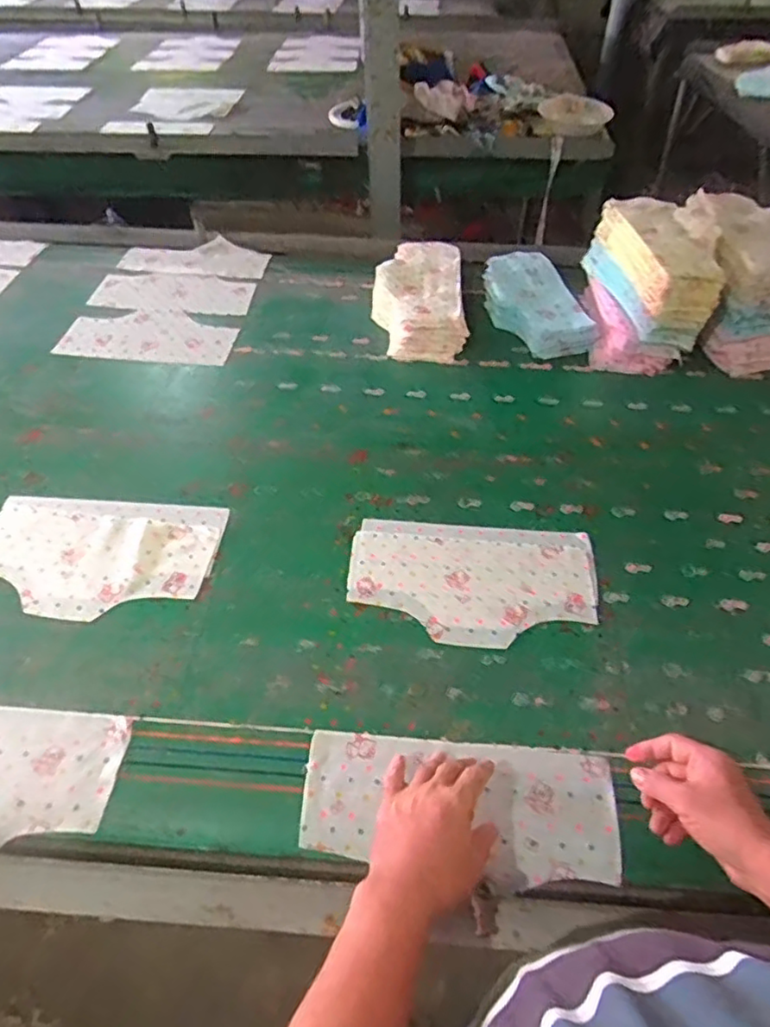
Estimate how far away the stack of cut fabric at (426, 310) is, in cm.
122.8
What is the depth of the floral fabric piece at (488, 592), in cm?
83.0
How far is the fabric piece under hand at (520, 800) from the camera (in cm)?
65.1
